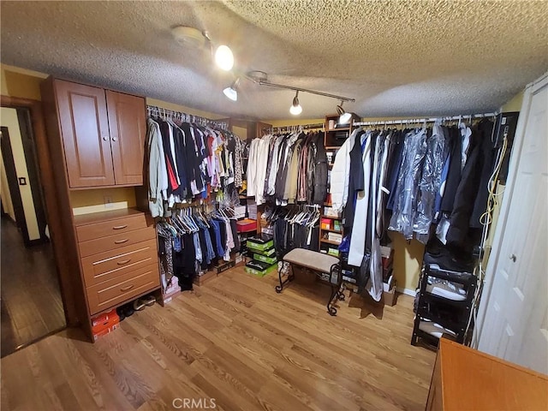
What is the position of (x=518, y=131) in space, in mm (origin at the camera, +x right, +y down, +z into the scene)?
(1681, -509, 1527)

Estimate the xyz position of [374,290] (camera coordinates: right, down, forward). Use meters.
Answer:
(1.02, 0.86, 2.25)

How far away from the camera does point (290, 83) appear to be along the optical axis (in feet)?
5.51

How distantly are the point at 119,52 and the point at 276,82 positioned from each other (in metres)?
0.99

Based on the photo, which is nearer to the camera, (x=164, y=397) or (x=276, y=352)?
(x=164, y=397)

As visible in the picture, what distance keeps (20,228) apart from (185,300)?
3.05 metres

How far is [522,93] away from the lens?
62.6 inches

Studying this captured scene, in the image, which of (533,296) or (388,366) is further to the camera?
(388,366)

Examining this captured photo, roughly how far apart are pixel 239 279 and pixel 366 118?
2567 mm

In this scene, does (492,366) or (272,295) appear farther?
(272,295)

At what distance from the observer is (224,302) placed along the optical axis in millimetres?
2414

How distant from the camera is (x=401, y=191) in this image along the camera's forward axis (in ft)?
6.84

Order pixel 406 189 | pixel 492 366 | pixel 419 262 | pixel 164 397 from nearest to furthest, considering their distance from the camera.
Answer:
pixel 492 366 < pixel 164 397 < pixel 406 189 < pixel 419 262

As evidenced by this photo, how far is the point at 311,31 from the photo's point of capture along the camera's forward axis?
102cm

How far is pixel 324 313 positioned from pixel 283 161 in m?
1.77

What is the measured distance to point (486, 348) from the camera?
1548 mm

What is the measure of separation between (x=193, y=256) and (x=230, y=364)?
1.19 m

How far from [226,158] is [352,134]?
147 centimetres

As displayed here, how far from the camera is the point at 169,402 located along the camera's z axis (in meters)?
1.42

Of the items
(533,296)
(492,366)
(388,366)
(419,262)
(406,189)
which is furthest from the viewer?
(419,262)

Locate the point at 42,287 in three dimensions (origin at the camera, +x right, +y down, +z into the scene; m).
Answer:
(-2.56, 0.90, 2.45)

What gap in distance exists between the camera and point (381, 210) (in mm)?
2223

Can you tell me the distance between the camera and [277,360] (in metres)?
1.73
